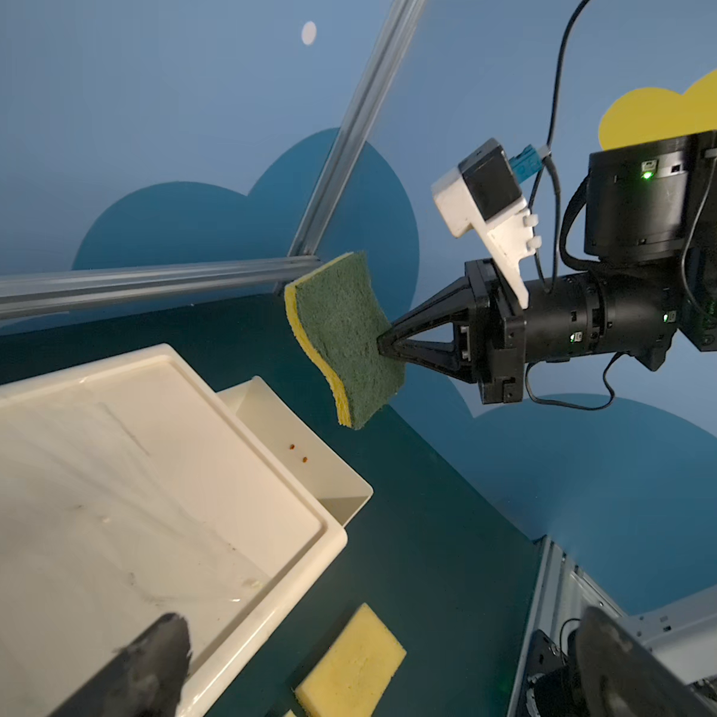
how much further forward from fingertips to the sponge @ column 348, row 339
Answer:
Approximately 21.0 cm.
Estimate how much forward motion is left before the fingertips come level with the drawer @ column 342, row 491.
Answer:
Approximately 28.6 cm.
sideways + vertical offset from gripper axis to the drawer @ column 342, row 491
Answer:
4.3 cm to the left, then 20.8 cm down.
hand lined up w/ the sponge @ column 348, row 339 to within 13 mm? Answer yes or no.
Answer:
No.
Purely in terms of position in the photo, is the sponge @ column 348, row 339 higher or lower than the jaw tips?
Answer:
Higher.
